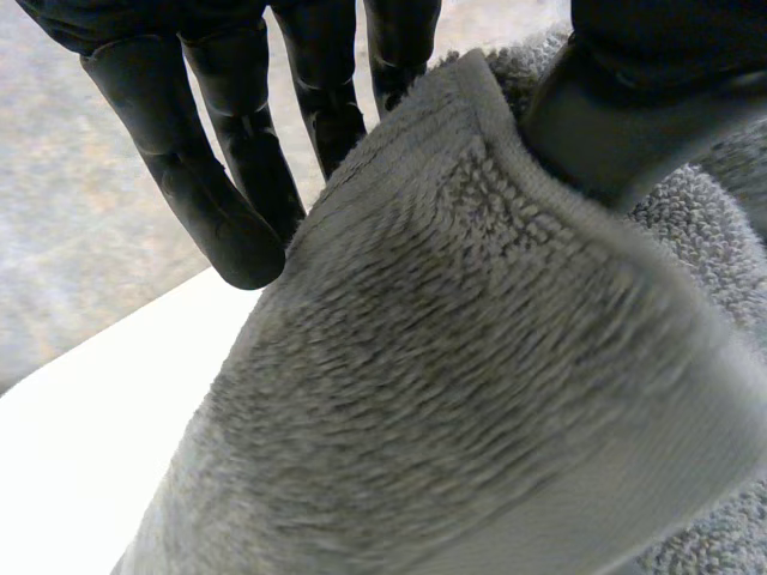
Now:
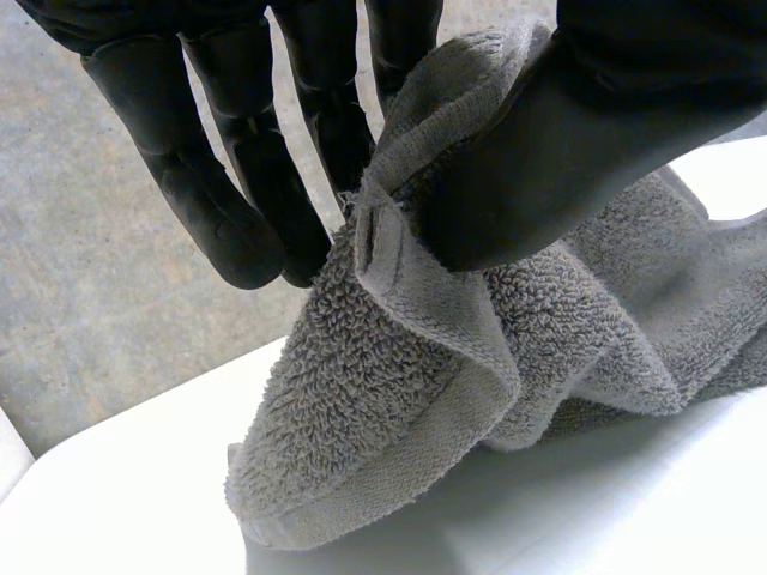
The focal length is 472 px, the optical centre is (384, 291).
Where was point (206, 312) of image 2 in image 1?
[140, 240]
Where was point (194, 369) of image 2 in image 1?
[139, 299]
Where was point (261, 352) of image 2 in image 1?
[206, 276]
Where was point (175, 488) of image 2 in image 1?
[115, 430]
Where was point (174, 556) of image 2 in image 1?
[110, 502]
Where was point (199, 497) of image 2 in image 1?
[136, 440]
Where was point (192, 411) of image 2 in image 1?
[136, 346]
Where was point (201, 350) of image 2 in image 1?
[143, 279]
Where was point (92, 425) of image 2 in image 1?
[45, 365]
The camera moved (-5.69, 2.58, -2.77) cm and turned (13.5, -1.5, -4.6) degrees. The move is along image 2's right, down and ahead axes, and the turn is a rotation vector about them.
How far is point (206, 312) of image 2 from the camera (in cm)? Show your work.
In image 1: (140, 240)
Lens distortion: small
Corrected for the turn = (140, 240) rotated by (-13.5, 1.5, 4.6) degrees = (156, 333)
Shift in x = 156 − 206 = -50 px
Pixels from centre = 156 − 384 = -228 px
Depth = (focal length × move right − pixels from centre × move ahead) ÷ shift = (472 × (-5.69) − (-228) × (-2.77)) ÷ (-50) = (-2685.68 − 631.56) ÷ (-50) = -3317.24 ÷ (-50) = 66.3 cm
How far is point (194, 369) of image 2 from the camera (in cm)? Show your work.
In image 1: (139, 299)
Lens distortion: small
Corrected for the turn = (139, 299) rotated by (-13.5, 1.5, 4.6) degrees = (144, 392)
Shift in x = 144 − 194 = -50 px
Pixels from centre = 144 − 384 = -240 px
Depth = (focal length × move right − pixels from centre × move ahead) ÷ shift = (472 × (-5.69) − (-240) × (-2.77)) ÷ (-50) = (-2685.68 − 664.8) ÷ (-50) = -3350.48 ÷ (-50) = 67.0 cm
